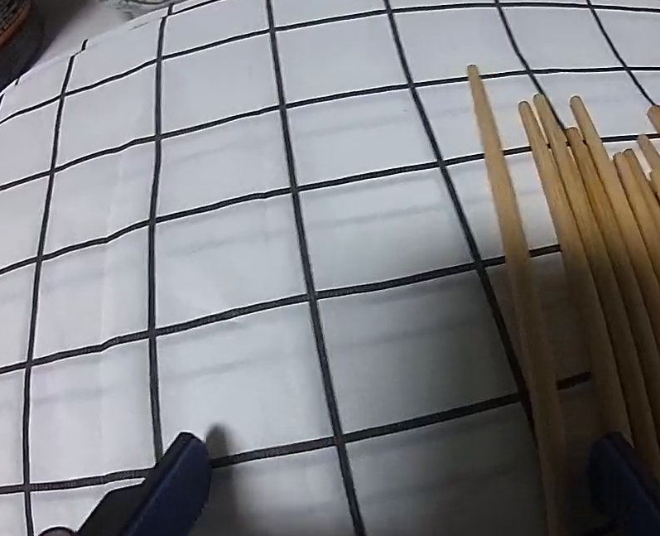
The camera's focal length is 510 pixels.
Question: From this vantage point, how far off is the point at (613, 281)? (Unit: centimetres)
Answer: Somewhere near 12.8cm.

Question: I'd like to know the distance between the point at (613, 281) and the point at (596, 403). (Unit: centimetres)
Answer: Looks like 3.7cm.

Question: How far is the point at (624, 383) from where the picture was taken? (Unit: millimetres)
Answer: I'd say 113mm.

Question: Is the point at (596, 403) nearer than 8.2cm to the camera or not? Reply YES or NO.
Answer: NO

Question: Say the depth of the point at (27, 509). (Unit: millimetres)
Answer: 116mm, roughly.

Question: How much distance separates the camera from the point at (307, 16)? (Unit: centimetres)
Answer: Roughly 19.0cm.

